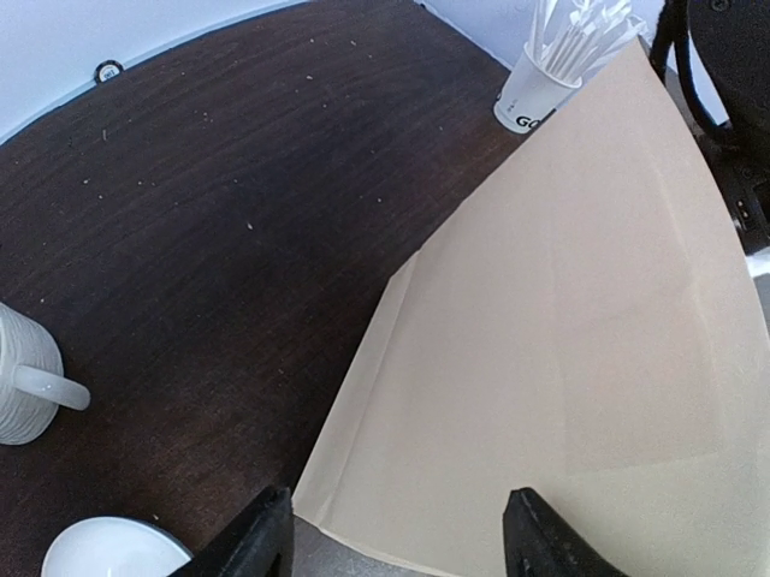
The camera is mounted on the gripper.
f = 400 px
[request] After going 0.2 m forward, am I still short of the handle located at x=46, y=385? Return a boolean.
[reply] false
[request] The handle located at x=46, y=385 is on the left or the right of the end effector?
[reply] left
